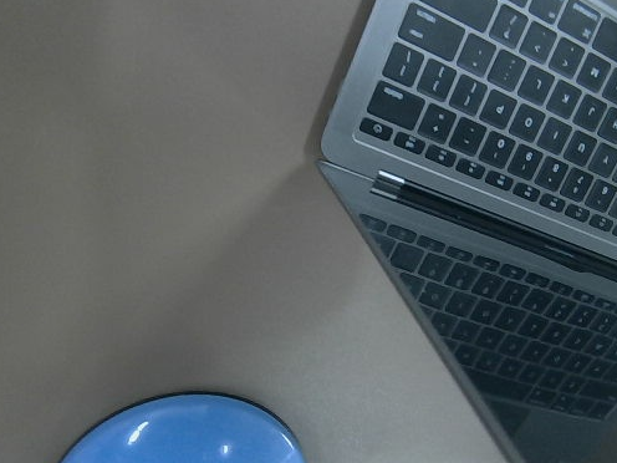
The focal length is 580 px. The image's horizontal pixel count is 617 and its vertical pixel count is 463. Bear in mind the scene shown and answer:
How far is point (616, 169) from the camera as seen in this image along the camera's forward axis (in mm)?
318

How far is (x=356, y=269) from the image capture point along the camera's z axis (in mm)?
307

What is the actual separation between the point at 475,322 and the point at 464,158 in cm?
15.1

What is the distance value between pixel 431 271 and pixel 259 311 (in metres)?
0.134

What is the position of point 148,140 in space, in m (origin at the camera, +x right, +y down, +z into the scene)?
(-0.071, -0.041, 0.263)

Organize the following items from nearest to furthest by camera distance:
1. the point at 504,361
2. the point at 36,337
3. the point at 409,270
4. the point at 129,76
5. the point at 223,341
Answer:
the point at 504,361 < the point at 409,270 < the point at 129,76 < the point at 36,337 < the point at 223,341

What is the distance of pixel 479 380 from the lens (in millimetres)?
125

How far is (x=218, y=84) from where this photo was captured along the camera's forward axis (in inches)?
10.32

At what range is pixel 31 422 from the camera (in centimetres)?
29.0

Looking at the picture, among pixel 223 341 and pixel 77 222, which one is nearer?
pixel 77 222

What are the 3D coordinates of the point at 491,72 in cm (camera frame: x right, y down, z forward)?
(9.0, -7.8, 28.2)

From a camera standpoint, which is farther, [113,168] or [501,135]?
[501,135]

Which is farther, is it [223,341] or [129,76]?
[223,341]

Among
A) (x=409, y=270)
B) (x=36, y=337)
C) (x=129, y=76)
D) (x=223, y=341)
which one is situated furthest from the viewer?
(x=223, y=341)

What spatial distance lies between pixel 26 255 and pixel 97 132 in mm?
64

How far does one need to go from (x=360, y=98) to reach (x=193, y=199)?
0.091 meters

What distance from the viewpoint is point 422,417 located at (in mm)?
349

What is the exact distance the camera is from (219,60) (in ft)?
0.850

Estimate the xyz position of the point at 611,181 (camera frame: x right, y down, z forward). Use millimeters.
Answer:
(172, -29, 319)

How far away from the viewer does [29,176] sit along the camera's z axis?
0.841 ft

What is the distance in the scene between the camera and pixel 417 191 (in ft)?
0.959

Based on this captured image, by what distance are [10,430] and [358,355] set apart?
0.179 meters

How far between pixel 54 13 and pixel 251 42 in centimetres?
8.0
